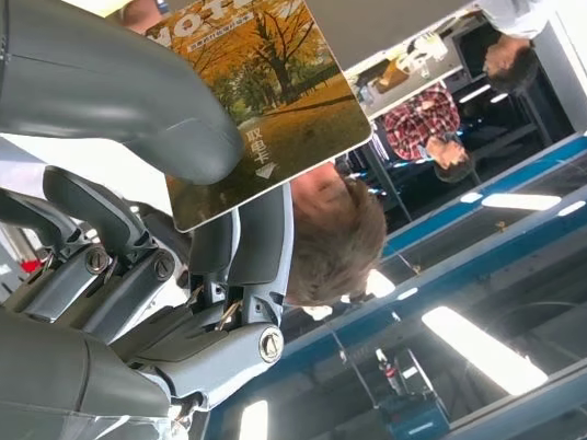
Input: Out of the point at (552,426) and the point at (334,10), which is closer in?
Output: That would be the point at (334,10).
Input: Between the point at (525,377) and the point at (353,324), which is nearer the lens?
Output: It looks like the point at (525,377) is nearer.
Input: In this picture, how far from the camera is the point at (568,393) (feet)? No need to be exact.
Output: Estimated at 7 ft.
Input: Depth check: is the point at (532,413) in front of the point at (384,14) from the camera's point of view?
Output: No
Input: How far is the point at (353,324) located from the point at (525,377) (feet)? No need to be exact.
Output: About 5 ft.
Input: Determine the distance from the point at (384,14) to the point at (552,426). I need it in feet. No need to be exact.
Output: roughly 8 ft
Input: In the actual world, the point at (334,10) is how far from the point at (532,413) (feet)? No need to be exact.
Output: roughly 8 ft
